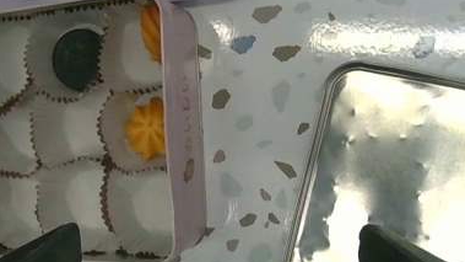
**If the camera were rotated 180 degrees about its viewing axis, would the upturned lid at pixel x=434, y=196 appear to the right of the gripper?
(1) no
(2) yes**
1

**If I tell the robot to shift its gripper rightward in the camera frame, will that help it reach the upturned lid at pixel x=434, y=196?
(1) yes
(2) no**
1

